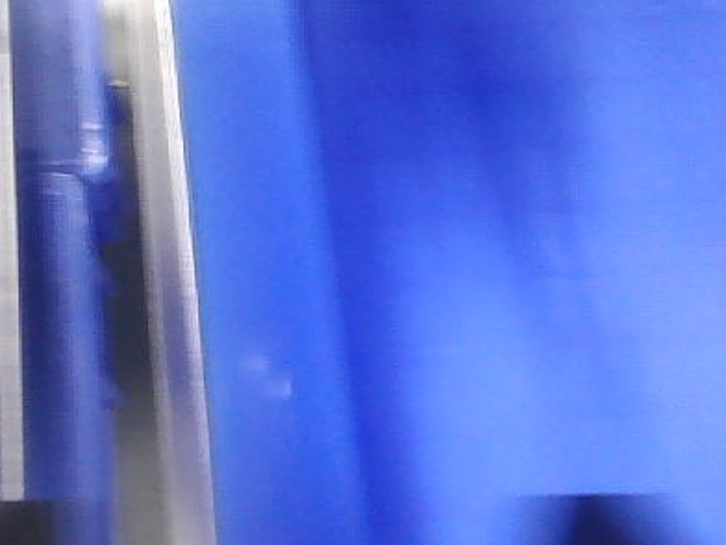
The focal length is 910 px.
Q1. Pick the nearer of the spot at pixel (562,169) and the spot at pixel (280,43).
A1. The spot at pixel (280,43)

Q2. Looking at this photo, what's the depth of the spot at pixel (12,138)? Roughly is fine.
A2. 24 cm

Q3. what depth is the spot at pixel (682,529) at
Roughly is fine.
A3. 24 cm

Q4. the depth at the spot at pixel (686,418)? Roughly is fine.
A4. 26 cm

